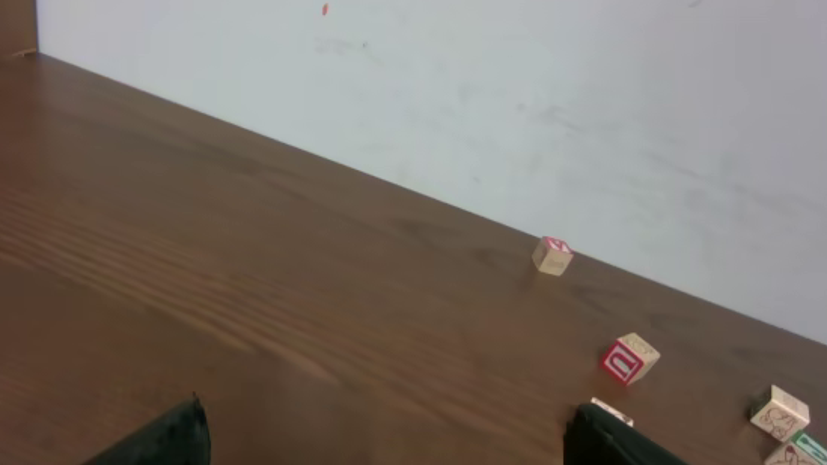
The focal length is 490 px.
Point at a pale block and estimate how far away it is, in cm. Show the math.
Pixel: (782, 413)
Edges: (769, 434), (793, 397)
Span in pixels = √((793 - 769)² + (434 - 397)²) = 44 px
Real span ≈ 3.7 cm
Distance from the camera = focal length × real span / span in pixels = 490 × 3.7 / 44 = 41.2 cm
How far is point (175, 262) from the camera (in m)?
0.367
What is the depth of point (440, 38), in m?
0.525
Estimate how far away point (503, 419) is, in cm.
33.7
